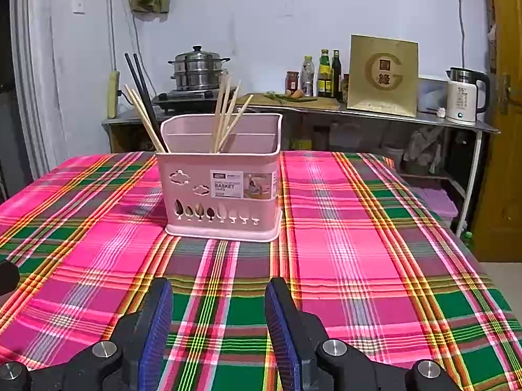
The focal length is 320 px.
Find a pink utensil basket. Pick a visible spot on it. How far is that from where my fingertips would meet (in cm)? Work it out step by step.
Where the fingertips would meet: at (219, 296), depth ≈ 12.9 cm
Pink utensil basket: at (213, 194), depth ≈ 37.8 cm
Forward = object depth - fingertip depth = 37.8 - 12.9 = 24.9 cm
Right of the fingertips ≈ -0.4 cm
Down from the fingertips ≈ -5.1 cm
Total distance = √(forward² + right² + down²) = √(24.9² + (-0.4)² + (-5.1)²) = 25.4 cm
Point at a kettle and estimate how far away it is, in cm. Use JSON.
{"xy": [463, 91], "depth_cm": 95.5}
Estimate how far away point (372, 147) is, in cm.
152.1
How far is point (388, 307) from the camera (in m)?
0.261
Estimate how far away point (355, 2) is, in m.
1.304
